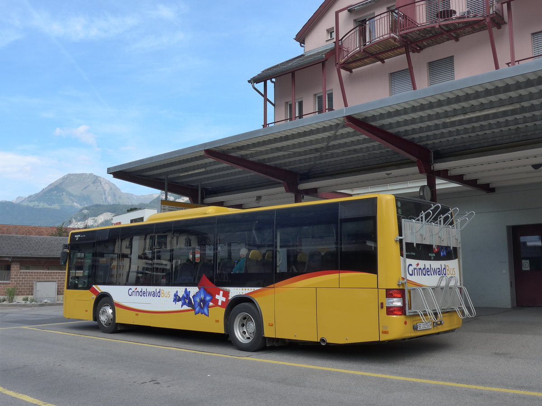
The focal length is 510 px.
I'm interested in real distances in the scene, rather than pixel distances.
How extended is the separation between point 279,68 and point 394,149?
10.7 m

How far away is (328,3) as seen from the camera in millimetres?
23469

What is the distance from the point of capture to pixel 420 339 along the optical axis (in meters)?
11.2

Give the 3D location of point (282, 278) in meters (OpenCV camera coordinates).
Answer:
(0.21, 1.43, 9.66)

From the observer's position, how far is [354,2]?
883 inches

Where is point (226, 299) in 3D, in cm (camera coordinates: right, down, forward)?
(-92, 200, 1059)

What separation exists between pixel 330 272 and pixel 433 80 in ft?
41.3

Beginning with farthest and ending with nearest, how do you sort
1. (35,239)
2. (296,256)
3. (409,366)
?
(35,239)
(296,256)
(409,366)

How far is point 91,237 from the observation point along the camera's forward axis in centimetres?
1444

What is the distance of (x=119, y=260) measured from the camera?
13.3 metres

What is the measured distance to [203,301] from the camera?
1102cm

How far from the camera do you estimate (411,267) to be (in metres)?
8.59

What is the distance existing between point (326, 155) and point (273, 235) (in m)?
6.25

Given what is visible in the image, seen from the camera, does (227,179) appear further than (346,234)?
Yes

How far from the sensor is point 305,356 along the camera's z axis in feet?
31.3

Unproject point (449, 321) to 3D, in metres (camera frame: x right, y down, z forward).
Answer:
(3.25, 2.16, 9.34)

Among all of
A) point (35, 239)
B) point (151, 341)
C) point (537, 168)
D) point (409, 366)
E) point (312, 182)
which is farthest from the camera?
point (35, 239)

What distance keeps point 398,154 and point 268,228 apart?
6779 mm

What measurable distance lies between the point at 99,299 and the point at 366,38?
14.4m

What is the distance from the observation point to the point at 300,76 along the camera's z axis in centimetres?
2308

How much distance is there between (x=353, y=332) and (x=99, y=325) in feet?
26.7

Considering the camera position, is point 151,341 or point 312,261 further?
point 151,341

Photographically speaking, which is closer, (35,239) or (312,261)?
(312,261)
